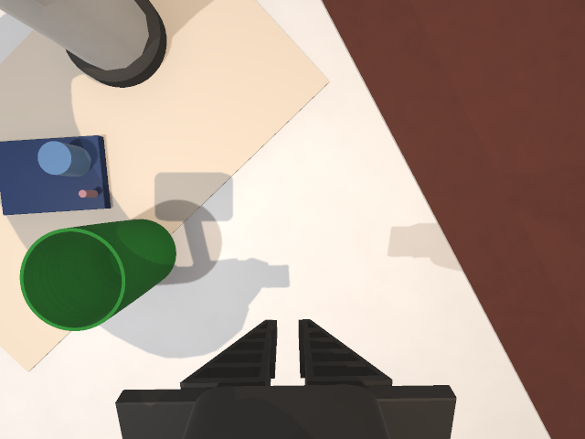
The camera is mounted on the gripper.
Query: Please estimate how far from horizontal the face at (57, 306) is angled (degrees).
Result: 90
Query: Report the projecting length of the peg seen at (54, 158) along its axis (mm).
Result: 30
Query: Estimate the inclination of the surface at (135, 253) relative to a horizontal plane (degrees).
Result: 90
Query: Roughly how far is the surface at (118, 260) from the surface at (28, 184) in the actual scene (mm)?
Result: 175
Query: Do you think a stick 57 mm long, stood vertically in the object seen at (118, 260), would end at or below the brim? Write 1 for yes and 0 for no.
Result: 1
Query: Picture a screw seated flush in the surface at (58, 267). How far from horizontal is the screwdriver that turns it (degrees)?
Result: 0
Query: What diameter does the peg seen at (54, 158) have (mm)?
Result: 29
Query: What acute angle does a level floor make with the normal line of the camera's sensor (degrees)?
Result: 86
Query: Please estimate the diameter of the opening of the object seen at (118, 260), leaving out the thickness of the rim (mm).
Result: 66
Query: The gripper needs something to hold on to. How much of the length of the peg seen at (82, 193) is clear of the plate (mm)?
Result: 19
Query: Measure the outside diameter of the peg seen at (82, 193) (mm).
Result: 7
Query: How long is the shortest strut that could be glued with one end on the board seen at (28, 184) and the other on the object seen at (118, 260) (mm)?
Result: 19
